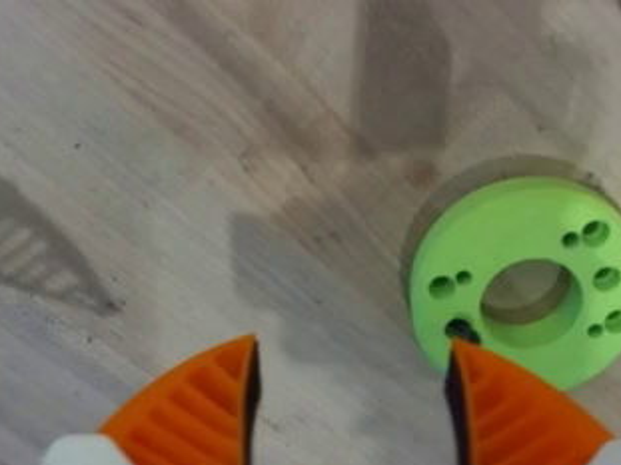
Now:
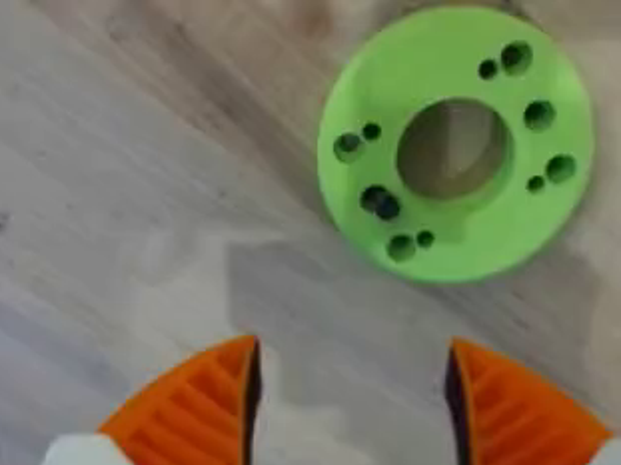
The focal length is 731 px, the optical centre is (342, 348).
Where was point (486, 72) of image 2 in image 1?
[568, 242]
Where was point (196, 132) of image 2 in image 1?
[304, 251]
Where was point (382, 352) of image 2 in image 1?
[436, 439]
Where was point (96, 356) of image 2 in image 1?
hidden
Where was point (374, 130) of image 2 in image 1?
[466, 276]
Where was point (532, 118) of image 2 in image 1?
[600, 280]
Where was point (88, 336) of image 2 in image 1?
hidden
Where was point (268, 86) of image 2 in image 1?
[374, 221]
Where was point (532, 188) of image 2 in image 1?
[591, 333]
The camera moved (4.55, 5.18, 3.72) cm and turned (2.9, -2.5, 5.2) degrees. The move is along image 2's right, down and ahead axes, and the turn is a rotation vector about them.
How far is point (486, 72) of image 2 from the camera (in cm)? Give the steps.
Same point in image 1: (568, 242)
Lens distortion: small
Corrected for the turn = (568, 242) rotated by (-2.9, 2.5, -5.2) degrees = (593, 257)
Parallax in y = 257 − 72 = 185 px
Pixels from centre = 257 − 348 = -91 px
Depth = (focal length × move down − pixels from centre × move ahead) / parallax = (731 × 5.18 − (-91) × 3.72) / 185 = (3786.58 − (-338.52)) / 185 = 4125.1 / 185 = 22.3 cm
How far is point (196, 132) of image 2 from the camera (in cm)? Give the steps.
Same point in image 1: (304, 251)
Lens distortion: small
Corrected for the turn = (304, 251) rotated by (-2.9, 2.5, -5.2) degrees = (329, 291)
Parallax in y = 291 − 132 = 159 px
Pixels from centre = 291 − 348 = -57 px
Depth = (focal length × move down − pixels from centre × move ahead) / parallax = (731 × 5.18 − (-57) × 3.72) / 159 = (3786.58 − (-212.04)) / 159 = 3998.62 / 159 = 25.1 cm
